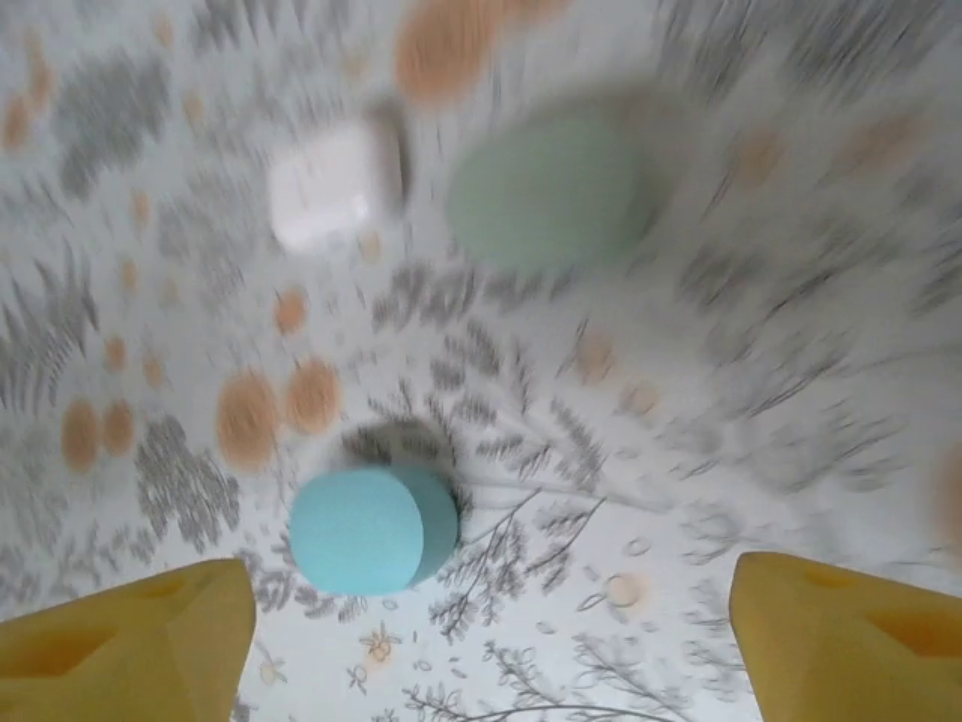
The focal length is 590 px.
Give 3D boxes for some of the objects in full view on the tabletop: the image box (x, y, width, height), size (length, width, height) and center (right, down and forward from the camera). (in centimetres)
green oval object: [448, 114, 206, 158], [5.9, 3.9, 2.3], [2.1, -4.6, 17.3] cm
light blue cylinder: [290, 466, 168, 130], [5.5, 3.9, 2.6], [-3.5, 5.5, 19.8] cm

